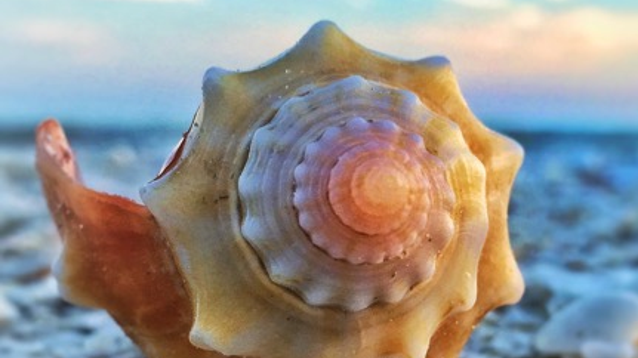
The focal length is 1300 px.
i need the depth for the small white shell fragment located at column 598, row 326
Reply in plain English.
The depth is 22 centimetres.

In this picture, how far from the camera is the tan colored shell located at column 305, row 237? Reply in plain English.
16 centimetres, roughly.

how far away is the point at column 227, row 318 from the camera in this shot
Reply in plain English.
Roughly 17 centimetres from the viewpoint.

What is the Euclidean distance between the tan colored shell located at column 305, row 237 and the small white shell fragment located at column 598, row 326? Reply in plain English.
Best guess: 8 centimetres.

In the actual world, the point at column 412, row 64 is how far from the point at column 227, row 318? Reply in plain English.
4 centimetres or so.

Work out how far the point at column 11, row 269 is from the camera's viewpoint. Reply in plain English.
Maybe 26 centimetres.

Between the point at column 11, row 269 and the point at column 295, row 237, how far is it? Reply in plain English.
That's roughly 11 centimetres.

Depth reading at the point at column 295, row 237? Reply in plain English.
Estimated at 16 centimetres.

